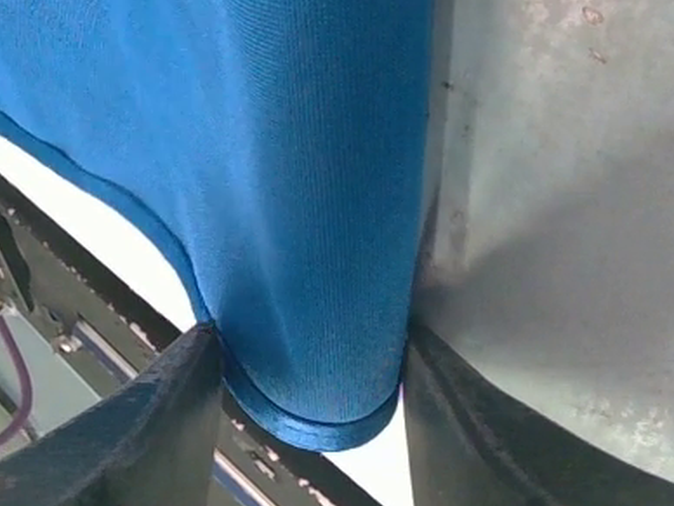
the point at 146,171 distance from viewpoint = 0.20 m
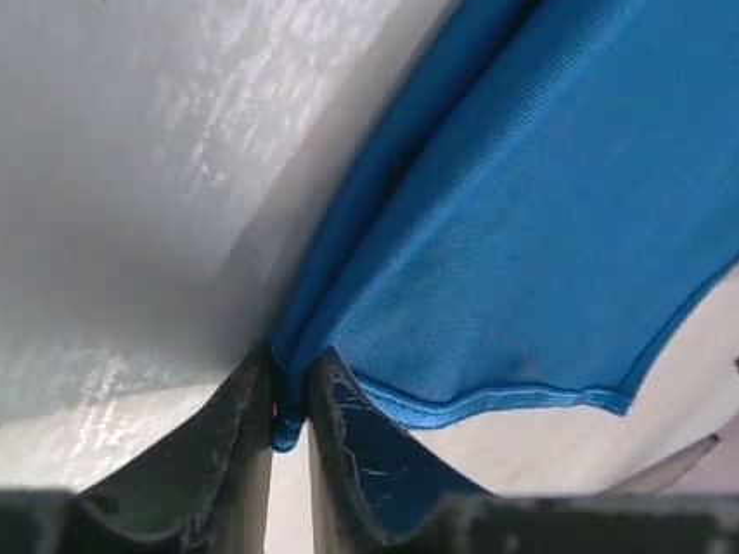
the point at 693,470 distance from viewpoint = 0.90 m
